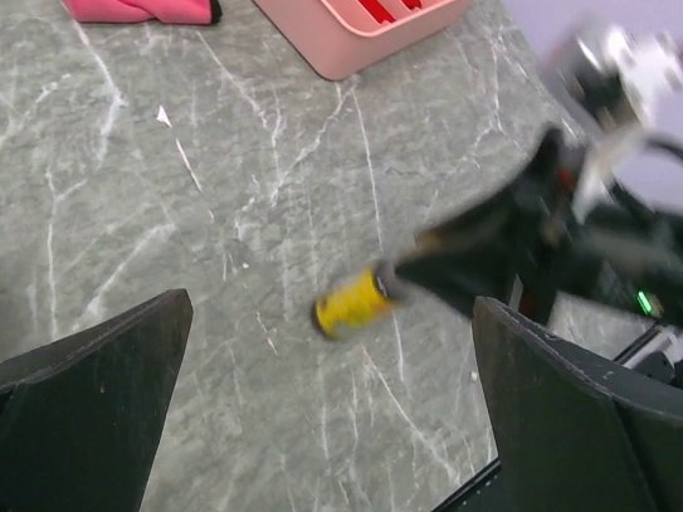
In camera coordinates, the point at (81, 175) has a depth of 402 millimeters.
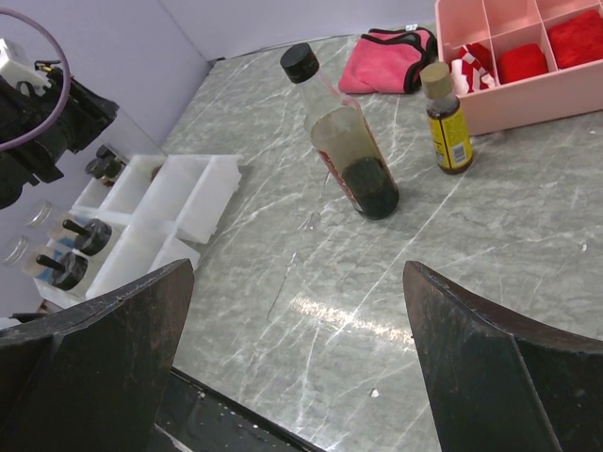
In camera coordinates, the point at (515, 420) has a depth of 68 millimeters.
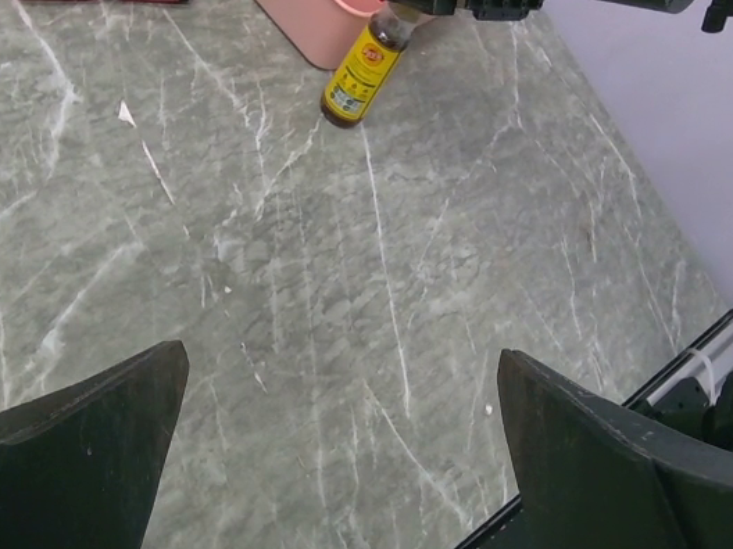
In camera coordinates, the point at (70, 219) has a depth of 376 millimeters.
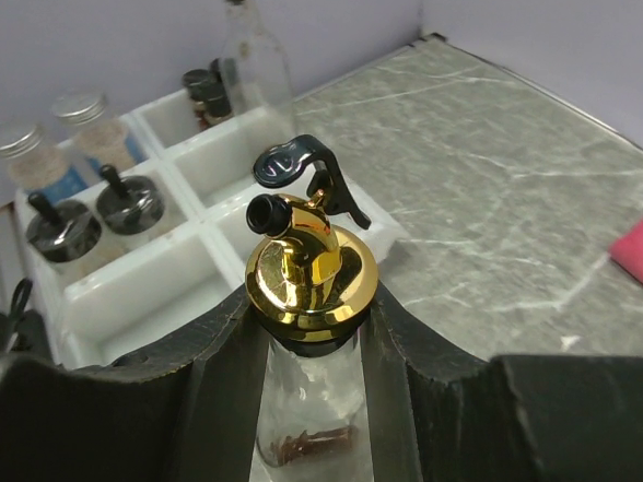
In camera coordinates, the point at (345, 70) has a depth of 763 millimeters.
